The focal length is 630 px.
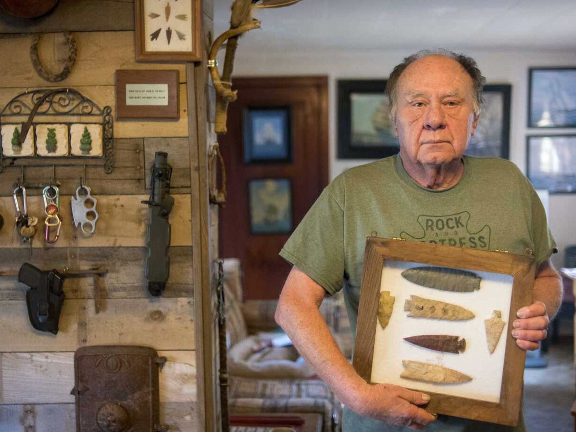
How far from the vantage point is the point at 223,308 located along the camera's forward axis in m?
2.00

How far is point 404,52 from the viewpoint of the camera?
18.6 ft

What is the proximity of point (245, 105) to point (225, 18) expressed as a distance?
1.61 metres

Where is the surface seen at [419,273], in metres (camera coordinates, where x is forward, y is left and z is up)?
(1.33, -0.28, -0.12)

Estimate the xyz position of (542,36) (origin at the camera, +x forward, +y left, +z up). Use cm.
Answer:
(492, -197, 140)

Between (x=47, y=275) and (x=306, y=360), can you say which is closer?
(x=306, y=360)

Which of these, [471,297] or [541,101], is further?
[541,101]

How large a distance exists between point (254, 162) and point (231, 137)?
0.31m

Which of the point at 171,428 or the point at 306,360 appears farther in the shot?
the point at 171,428

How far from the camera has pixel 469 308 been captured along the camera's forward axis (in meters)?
1.32

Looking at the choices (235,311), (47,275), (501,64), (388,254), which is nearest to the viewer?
(388,254)

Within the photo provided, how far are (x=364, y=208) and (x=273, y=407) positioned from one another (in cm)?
171

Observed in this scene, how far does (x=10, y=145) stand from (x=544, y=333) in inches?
58.0

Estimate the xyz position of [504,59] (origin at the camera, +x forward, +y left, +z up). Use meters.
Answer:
(5.62, -1.92, 1.39)

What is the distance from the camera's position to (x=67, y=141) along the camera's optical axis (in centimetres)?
180

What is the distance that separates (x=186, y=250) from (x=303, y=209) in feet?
13.4

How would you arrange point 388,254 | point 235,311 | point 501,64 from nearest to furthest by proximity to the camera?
point 388,254, point 235,311, point 501,64

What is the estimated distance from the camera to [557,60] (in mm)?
5620

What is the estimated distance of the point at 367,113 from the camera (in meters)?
5.73

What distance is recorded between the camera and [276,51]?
552 cm

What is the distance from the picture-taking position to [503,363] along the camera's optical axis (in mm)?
1307

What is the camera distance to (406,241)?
51.0 inches

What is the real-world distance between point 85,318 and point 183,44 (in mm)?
837
